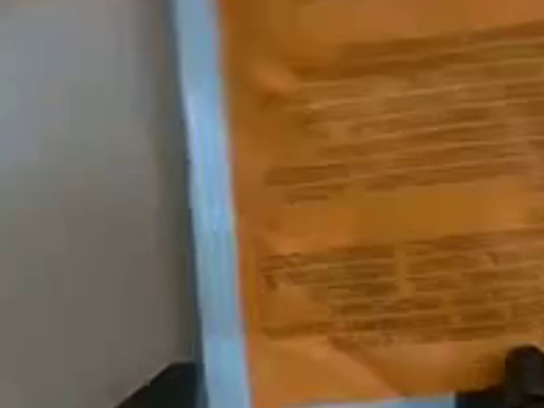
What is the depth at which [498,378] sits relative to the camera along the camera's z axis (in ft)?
0.38

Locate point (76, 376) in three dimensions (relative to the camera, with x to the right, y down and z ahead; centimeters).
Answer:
(-2.6, 2.3, 11.8)

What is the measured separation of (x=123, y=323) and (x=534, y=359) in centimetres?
5.2

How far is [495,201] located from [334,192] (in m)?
0.02

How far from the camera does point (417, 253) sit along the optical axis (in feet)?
0.37

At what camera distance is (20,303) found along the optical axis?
115 millimetres

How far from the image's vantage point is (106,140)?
11.5 cm

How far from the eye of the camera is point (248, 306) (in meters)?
0.11

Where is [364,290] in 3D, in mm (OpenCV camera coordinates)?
(12, 11, 113)

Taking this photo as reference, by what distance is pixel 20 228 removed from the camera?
114 millimetres

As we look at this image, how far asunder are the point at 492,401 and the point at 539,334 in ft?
0.04

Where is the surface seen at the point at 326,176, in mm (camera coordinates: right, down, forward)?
(7, -3, 112)

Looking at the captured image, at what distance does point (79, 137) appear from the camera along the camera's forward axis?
11.5 centimetres

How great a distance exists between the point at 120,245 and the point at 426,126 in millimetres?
41

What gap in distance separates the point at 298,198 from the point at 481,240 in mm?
24

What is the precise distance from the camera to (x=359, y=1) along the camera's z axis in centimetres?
11.0

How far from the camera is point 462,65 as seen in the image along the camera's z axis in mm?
112
